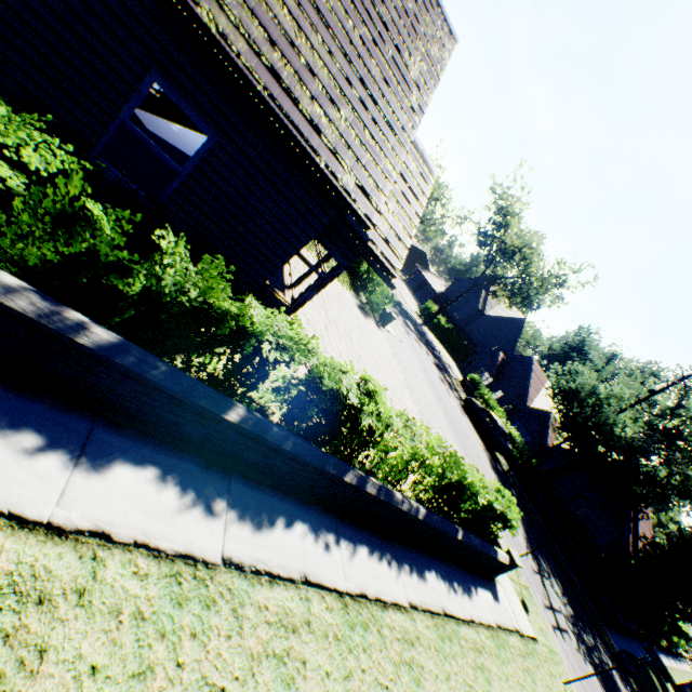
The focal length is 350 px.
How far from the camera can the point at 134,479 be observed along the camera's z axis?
370 centimetres

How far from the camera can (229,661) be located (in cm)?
336

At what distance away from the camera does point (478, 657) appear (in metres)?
6.89

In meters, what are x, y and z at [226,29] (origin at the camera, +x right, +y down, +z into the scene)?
(-1.51, -4.00, 4.37)

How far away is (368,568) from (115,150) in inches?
399

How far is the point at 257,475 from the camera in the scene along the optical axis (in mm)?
5141

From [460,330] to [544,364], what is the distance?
1463 inches

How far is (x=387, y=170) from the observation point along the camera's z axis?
21.4 ft

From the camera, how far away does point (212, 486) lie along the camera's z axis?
4.41 metres

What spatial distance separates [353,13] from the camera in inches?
241

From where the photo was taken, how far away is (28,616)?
98.7 inches

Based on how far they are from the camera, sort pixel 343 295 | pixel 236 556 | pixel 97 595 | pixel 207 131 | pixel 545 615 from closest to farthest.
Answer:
pixel 97 595 → pixel 236 556 → pixel 207 131 → pixel 545 615 → pixel 343 295

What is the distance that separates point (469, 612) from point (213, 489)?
6941 millimetres

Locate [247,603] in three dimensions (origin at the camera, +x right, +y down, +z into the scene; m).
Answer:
(-1.10, 2.86, 3.84)

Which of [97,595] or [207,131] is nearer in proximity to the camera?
[97,595]

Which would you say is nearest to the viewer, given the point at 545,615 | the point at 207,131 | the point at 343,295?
the point at 207,131

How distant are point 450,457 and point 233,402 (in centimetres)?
540

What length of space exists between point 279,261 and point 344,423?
3.18m

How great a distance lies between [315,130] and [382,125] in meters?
1.85

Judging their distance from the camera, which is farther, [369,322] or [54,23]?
[369,322]

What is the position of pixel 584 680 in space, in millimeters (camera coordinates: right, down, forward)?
(7704, 10813, 11180)

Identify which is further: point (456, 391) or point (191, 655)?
point (456, 391)

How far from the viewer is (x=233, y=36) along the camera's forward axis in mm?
4430
